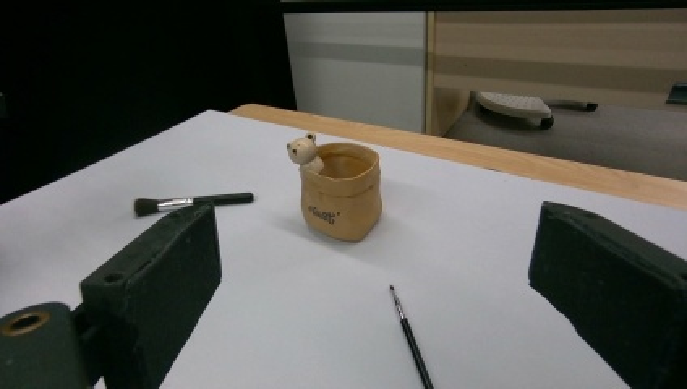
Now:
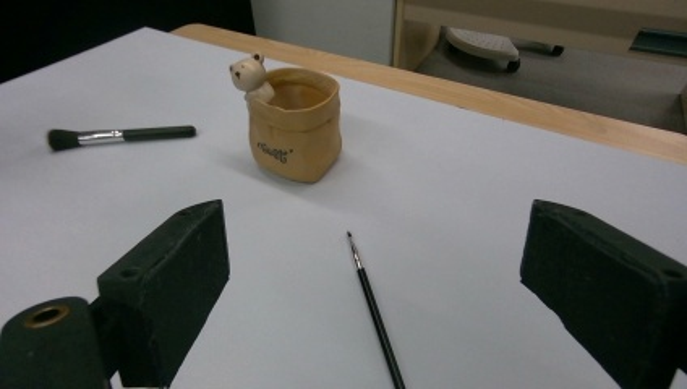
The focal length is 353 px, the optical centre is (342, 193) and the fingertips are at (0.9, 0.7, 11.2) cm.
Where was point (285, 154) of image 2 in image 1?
[333, 216]
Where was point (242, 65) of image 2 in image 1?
[298, 144]
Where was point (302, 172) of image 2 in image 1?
[347, 232]
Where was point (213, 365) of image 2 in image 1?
out of view
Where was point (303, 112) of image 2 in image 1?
[349, 180]
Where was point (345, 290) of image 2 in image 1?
[388, 340]
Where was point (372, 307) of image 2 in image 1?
[415, 355]
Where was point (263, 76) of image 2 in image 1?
[314, 152]
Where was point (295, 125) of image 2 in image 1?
[342, 191]
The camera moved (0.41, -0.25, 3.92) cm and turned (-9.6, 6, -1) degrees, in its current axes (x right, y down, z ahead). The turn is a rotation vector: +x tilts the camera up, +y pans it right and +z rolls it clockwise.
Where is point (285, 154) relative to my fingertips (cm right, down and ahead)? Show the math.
In image 1: (333, 216)
Lens distortion: small
With the camera's turn undone = (333, 216) rotated by (9.6, -6, 1) degrees = (296, 156)
Disparity in x = 296 - 285 = 11 px
Pixels from centre = 296 - 342 = -46 px
Depth = (focal length * move right - pixels from centre * move ahead) / disparity = (353 * 0.41 - (-46) * 3.92) / 11 = (144.73 - (-180.32)) / 11 = 325.05 / 11 = 29.6 cm
Right of the camera = (x - centre x) * depth / focal length = (285 - 342) * 29.6 / 353 = -4.8 cm
Down from the camera = (y - centre y) * depth / focal length = (154 - 193) * 29.6 / 353 = -3.3 cm
Offset = (right, down, depth) - fingertips = (-4.8, -3.3, 29.6) - (0.9, 0.7, 11.2) = (-5.7, -4.0, 18.4) cm
Would closing now pinch that exact spot? no
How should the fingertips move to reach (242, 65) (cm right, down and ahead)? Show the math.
In image 1: (298, 144)
Lens distortion: small
With the camera's turn undone = (298, 144) rotated by (9.6, -6, 1) degrees = (259, 79)
Disparity in x = 259 - 242 = 17 px
Pixels from centre = 259 - 342 = -83 px
Depth = (focal length * move right - pixels from centre * move ahead) / disparity = (353 * 0.41 - (-83) * 3.92) / 17 = (144.73 - (-325.36)) / 17 = 470.09 / 17 = 27.7 cm
Right of the camera = (x - centre x) * depth / focal length = (242 - 342) * 27.7 / 353 = -7.8 cm
Down from the camera = (y - centre y) * depth / focal length = (65 - 193) * 27.7 / 353 = -10.0 cm
Offset = (right, down, depth) - fingertips = (-7.8, -10.0, 27.7) - (0.9, 0.7, 11.2) = (-8.7, -10.7, 16.5) cm
Would closing now pinch that exact spot? no
